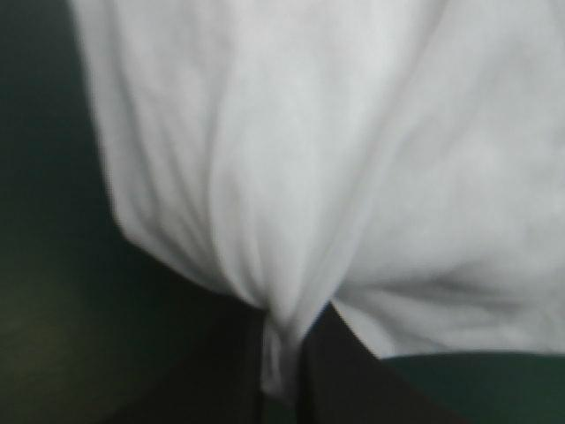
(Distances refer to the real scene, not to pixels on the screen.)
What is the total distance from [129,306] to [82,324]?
0.57 inches

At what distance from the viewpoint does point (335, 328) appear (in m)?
0.087

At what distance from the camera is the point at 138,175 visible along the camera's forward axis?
12.1 centimetres

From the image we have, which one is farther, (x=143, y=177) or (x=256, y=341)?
(x=143, y=177)

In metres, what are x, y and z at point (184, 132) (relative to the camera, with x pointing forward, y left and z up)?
(0.120, 0.026, 0.016)

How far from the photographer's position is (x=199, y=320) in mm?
141

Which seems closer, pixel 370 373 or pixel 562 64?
pixel 370 373

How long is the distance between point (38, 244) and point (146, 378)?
53 millimetres

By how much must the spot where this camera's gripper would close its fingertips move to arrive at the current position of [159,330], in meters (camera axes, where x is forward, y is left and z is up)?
(0.019, 0.039, -0.013)

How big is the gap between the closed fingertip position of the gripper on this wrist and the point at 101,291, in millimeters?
58

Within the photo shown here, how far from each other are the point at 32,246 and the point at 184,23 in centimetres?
7.9

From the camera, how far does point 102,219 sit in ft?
0.438

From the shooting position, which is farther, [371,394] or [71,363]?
[71,363]

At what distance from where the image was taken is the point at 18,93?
12.8 centimetres

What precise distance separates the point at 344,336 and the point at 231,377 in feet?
0.081

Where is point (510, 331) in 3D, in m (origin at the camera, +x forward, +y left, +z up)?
(0.149, -0.078, -0.048)

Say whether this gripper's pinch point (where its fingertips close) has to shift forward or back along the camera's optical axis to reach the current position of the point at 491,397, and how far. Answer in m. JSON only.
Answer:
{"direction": "forward", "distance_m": 0.041}

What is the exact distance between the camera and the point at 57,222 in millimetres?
131

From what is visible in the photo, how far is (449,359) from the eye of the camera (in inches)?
6.03

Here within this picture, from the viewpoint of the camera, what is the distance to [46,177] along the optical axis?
0.130m

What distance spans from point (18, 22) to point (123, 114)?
0.042m

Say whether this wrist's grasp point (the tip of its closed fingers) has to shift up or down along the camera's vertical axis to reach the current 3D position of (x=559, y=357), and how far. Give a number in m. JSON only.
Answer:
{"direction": "down", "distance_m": 0.031}

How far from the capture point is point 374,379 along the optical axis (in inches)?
2.75

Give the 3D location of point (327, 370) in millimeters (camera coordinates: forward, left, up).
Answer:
(73, -8, -30)

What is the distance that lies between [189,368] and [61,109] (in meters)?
0.092
